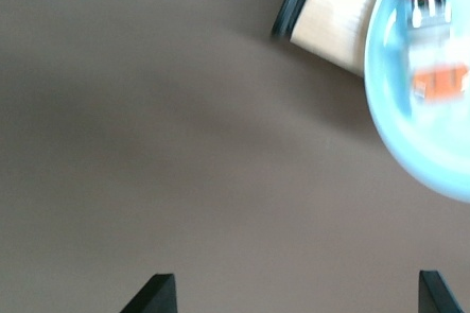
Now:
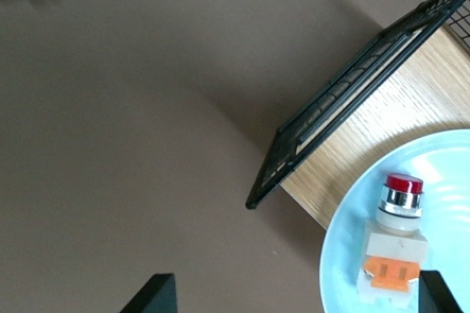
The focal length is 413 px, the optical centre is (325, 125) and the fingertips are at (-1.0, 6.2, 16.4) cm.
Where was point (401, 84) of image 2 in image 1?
out of view
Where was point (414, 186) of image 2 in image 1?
out of view
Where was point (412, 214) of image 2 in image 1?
[441, 21]
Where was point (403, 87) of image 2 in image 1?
out of view
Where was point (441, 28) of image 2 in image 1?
out of view
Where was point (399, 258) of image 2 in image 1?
[444, 65]
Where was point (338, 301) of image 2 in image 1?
[402, 133]
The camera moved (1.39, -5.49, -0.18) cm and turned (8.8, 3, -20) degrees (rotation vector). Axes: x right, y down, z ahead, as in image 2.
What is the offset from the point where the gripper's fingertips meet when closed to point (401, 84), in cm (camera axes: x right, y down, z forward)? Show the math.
Match in image 1: out of view, so can't triangulate
Estimated depth ≈ 27.0 cm
Right of the camera = (x − centre x) × depth / focal length = (401 − 325) × 27.0 / 413 = 5.0 cm
Down from the camera = (y − centre y) × depth / focal length = (84 − 125) × 27.0 / 413 = -2.7 cm
From the fingertips = (right, down, depth) − fingertips = (5.0, -2.7, 27.0) − (-1.0, 6.2, 16.4) = (6.0, -8.9, 10.6) cm
Between the fingers? no
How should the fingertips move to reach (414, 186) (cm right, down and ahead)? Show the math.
Match in image 1: out of view, so can't triangulate
Estimated depth ≈ 25.0 cm
Right of the camera = (x − centre x) × depth / focal length = (414 − 325) × 25.0 / 413 = 5.4 cm
Down from the camera = (y − centre y) × depth / focal length = (186 − 125) × 25.0 / 413 = 3.7 cm
From the fingertips = (right, down, depth) − fingertips = (5.4, 3.7, 25.0) − (-1.0, 6.2, 16.4) = (6.4, -2.5, 8.6) cm
Between the fingers? no
